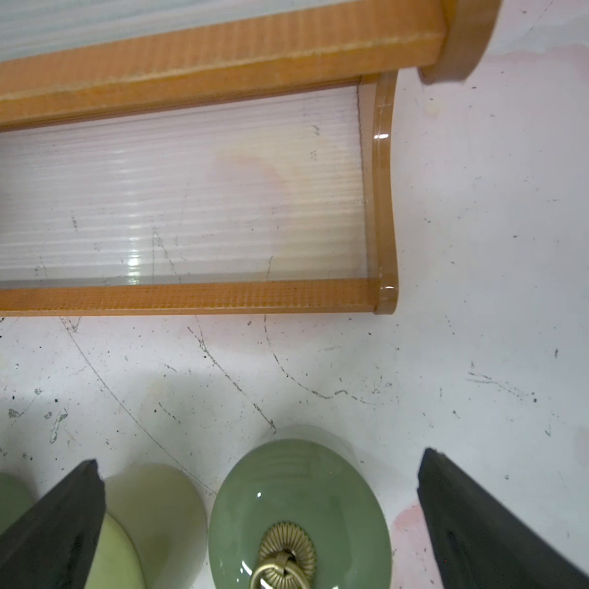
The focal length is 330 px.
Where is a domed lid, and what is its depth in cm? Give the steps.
Position in the image: (290, 483)
Endpoints: (212, 514), (382, 514)
Size in pixels = 382 - 212 = 170 px
Physical size ~ 7.8 cm
Depth = focal length * physical size / size in pixels = 330 * 7.8 / 170 = 15.1 cm
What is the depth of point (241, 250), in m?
0.257
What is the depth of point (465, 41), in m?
0.088
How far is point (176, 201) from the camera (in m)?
0.279
